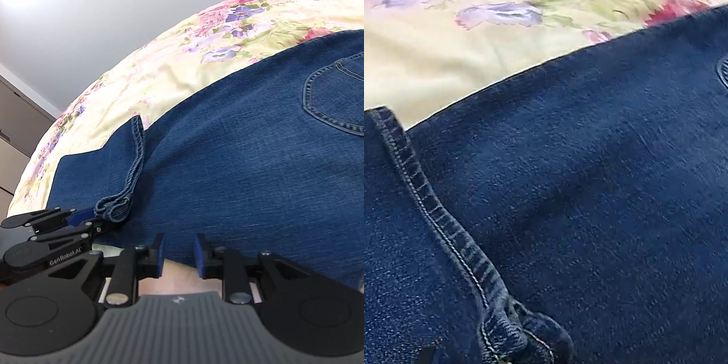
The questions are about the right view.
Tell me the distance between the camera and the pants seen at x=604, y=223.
9.0 inches
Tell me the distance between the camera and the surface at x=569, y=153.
10.2 inches
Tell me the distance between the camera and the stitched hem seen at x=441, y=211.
8.4 inches
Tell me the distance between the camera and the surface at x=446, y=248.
7.8 inches
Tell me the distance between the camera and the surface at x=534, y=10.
15.6 inches
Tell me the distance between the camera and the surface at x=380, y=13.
15.8 inches
